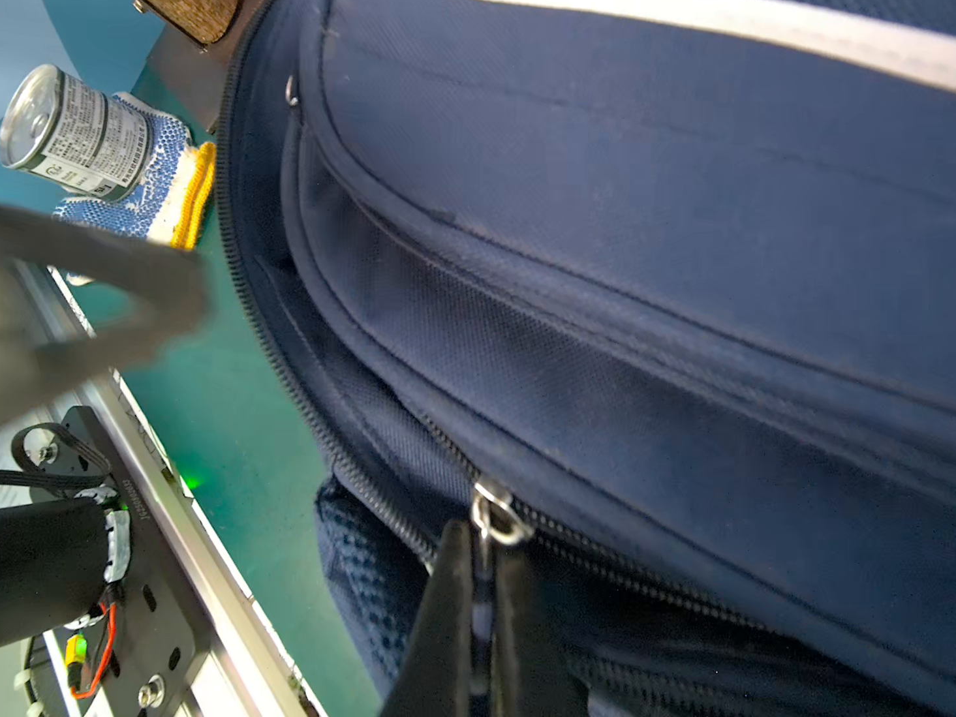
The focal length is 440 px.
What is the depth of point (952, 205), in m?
0.064
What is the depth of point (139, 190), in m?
0.346
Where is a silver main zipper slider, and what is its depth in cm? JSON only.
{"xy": [499, 525], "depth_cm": 9.7}
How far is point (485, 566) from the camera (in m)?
0.082
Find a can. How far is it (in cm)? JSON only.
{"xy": [73, 136], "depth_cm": 31.2}
